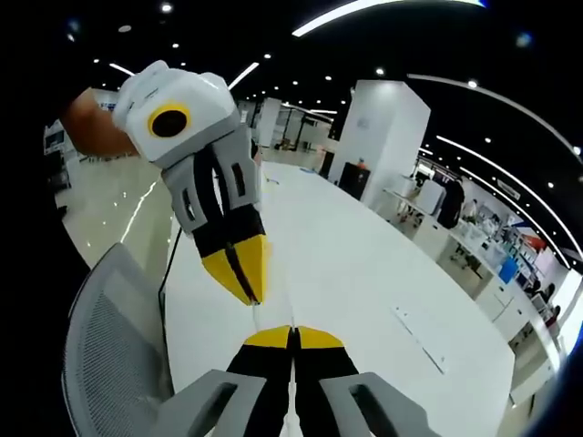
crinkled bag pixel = not found
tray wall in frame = no
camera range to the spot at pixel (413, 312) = 505 millimetres
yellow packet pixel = yellow packet not found
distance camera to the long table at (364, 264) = 677 millimetres
